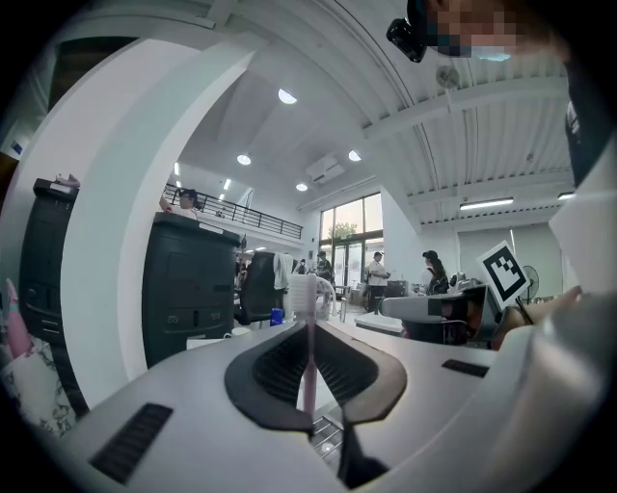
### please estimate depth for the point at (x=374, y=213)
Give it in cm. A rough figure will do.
about 547 cm

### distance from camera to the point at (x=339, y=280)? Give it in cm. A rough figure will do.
about 605 cm

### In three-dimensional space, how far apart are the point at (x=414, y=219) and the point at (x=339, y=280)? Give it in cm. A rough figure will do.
about 381 cm

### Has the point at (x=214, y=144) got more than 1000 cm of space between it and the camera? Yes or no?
no

